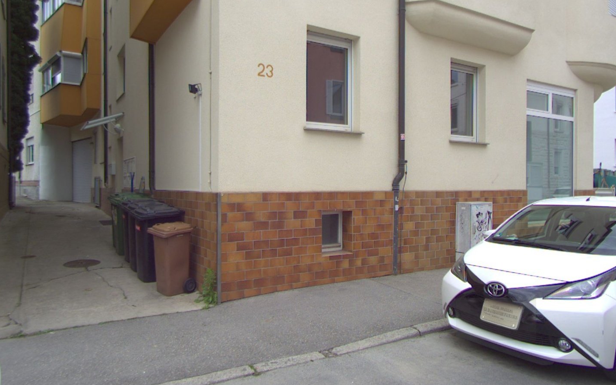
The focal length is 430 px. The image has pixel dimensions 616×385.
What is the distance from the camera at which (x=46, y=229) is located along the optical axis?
380 inches

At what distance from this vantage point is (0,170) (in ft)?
40.7

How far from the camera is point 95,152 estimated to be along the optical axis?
1559 centimetres

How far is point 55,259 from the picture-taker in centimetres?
695

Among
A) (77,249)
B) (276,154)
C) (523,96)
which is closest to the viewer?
(276,154)

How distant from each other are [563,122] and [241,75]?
841 centimetres

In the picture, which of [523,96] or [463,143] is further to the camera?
[523,96]

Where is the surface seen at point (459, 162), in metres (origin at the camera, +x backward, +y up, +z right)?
(-8.02, 0.54, 2.77)

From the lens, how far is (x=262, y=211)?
570 cm

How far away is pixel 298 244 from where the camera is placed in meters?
6.02

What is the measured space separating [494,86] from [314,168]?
459 centimetres

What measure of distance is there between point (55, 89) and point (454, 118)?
1507 centimetres

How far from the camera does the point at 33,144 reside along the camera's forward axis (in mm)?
19100

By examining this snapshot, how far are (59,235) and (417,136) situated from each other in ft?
25.5

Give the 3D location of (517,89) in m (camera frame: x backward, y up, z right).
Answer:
(-9.00, 2.03, 4.28)

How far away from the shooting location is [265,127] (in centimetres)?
575

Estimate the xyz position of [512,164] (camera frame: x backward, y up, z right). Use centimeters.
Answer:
(-894, 55, 412)

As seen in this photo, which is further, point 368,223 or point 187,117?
point 368,223

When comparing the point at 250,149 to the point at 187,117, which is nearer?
the point at 250,149

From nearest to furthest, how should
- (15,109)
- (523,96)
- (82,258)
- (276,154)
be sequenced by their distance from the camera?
(276,154), (82,258), (523,96), (15,109)

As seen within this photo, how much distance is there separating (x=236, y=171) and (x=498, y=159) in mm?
5672

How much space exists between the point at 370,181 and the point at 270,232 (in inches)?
76.9

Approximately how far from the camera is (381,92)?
22.6 feet
